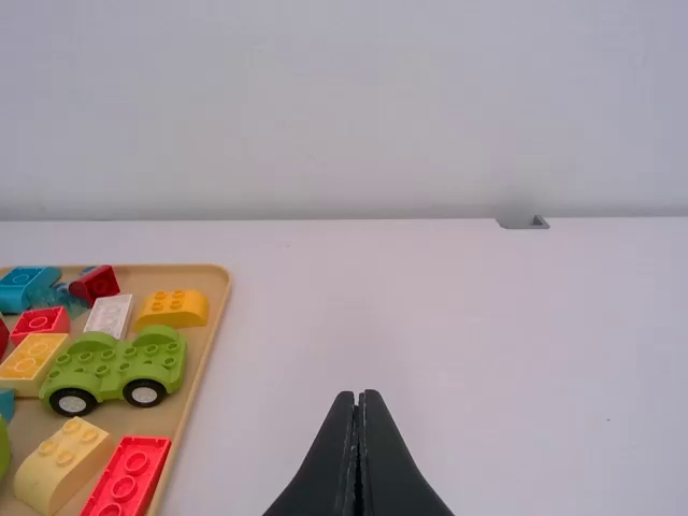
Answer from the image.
1. Of point (56, 296) and point (264, 87), which sits deeper in the scene?
Point (264, 87), it's more distant.
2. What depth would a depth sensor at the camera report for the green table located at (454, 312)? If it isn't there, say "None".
None
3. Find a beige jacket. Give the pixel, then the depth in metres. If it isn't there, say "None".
None
4. I want to know how far the arched yellow block located at (174, 310) is from the camera. If it isn't there, say "None".
It's about 0.374 m away.
